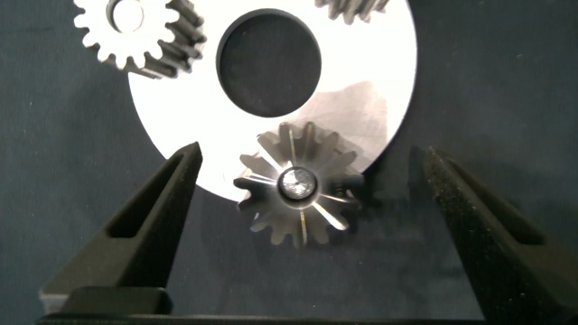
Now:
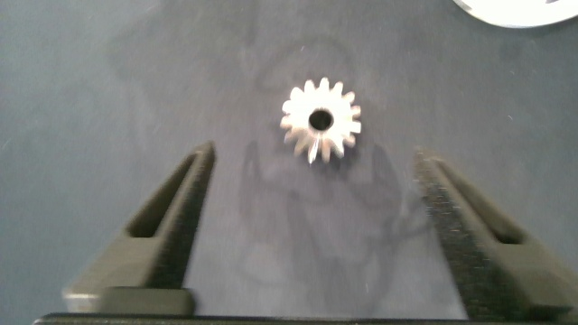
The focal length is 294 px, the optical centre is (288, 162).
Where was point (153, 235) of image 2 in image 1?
on the gripper
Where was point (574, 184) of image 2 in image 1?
out of view
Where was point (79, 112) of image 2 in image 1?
out of view
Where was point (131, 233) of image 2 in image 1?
on the gripper
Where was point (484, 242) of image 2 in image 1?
on the gripper
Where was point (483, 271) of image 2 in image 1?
on the gripper
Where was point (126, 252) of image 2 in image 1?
on the gripper
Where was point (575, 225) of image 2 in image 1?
out of view
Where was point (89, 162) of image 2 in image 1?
out of view
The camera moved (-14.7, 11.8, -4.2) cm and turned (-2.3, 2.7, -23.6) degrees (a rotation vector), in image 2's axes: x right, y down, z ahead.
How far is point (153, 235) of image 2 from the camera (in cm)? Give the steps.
In image 1: it moves with the camera, so can't triangulate
Depth: about 8.1 cm
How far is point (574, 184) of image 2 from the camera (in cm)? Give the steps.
In image 1: out of view, so can't triangulate
Depth: about 21.5 cm
